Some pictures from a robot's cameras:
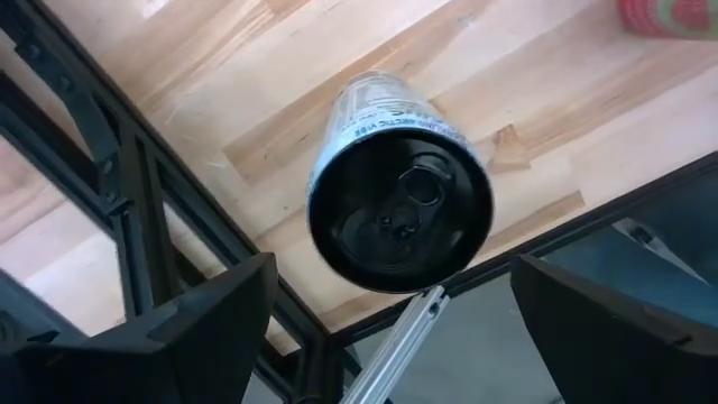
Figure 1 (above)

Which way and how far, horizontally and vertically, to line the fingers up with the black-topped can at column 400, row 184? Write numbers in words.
Right by zero inches, then up by one inch
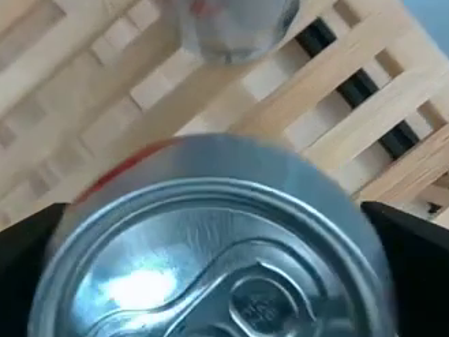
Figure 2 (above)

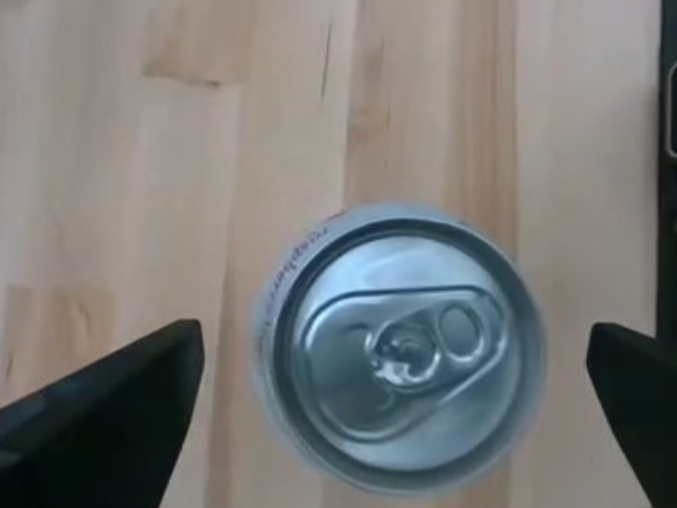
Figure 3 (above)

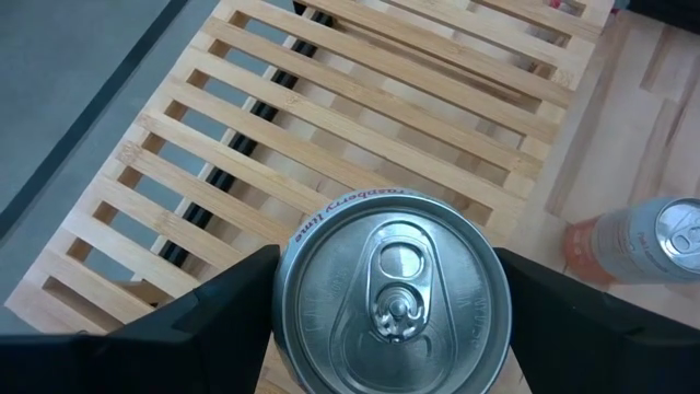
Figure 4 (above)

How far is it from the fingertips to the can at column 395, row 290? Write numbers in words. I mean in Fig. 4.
One inch
